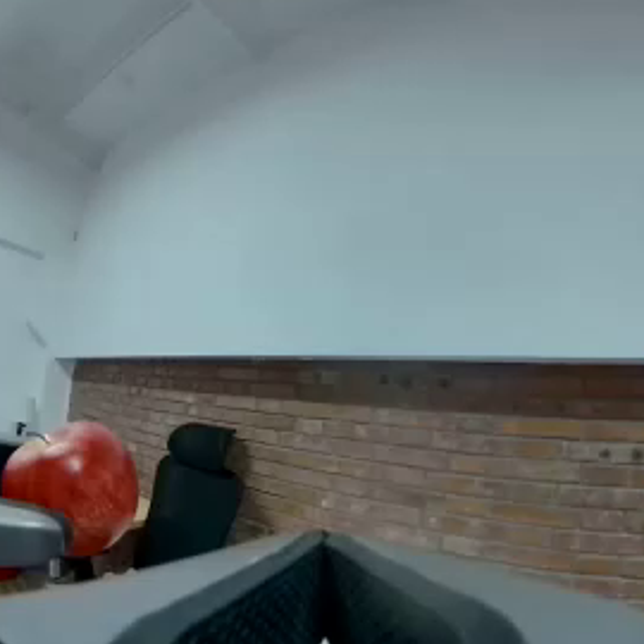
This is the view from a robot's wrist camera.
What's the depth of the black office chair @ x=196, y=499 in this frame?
The camera is separated from the black office chair @ x=196, y=499 by 46.7 in.
